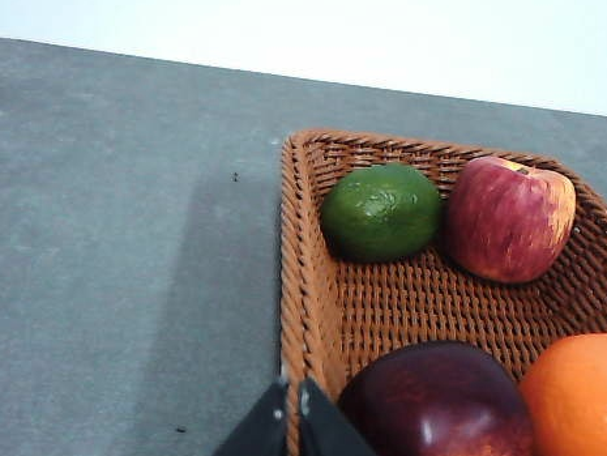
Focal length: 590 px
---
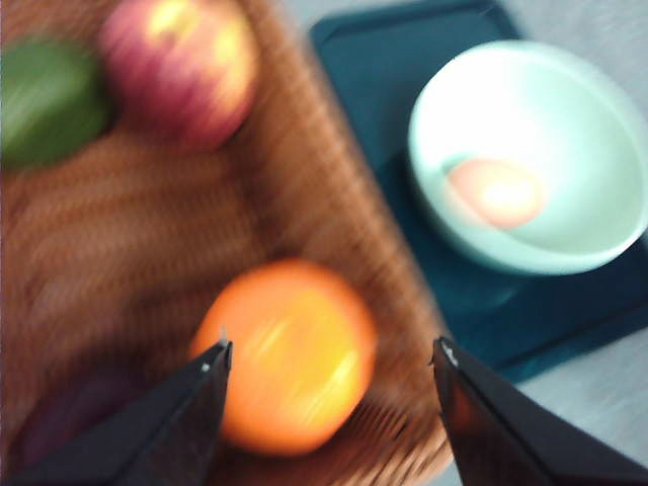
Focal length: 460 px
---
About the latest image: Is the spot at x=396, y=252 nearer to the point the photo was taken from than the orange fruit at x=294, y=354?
No
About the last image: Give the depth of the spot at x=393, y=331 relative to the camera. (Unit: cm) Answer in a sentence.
In camera coordinates, the spot at x=393, y=331 has a depth of 20.9 cm.
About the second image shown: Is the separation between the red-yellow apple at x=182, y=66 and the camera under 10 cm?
No
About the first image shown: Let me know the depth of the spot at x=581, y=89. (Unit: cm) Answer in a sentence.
The picture puts the spot at x=581, y=89 at a depth of 76.4 cm.
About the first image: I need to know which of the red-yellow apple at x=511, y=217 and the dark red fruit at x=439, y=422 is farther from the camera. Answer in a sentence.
Comparing the dark red fruit at x=439, y=422 and the red-yellow apple at x=511, y=217, the more distant object is the red-yellow apple.
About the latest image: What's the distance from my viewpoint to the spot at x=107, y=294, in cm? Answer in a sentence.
Relative to the camera, the spot at x=107, y=294 sits at a depth of 23.4 cm.
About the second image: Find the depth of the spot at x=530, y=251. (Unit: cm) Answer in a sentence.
The distance between the lens and the spot at x=530, y=251 is 23.3 cm.
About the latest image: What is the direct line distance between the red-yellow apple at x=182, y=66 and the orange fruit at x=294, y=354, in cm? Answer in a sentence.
Taking depth into account, the red-yellow apple at x=182, y=66 and the orange fruit at x=294, y=354 are 13.8 cm apart.
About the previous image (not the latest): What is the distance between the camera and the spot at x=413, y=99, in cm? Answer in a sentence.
The scene depth at the spot at x=413, y=99 is 72.7 cm.
